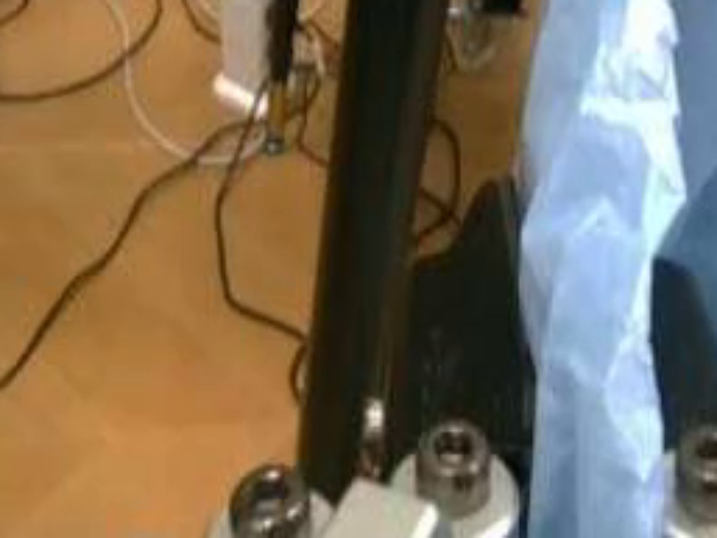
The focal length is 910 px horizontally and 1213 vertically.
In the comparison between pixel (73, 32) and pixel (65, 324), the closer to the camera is pixel (65, 324).
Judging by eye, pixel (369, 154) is 431 mm from the camera.
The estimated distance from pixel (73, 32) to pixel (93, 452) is 631 mm.
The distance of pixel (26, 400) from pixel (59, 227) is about 219 mm.
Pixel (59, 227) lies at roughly 1199 mm from the camera.
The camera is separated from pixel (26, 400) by 1038 mm.
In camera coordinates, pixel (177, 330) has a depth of 1108 mm.
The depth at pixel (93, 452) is 1003 mm.
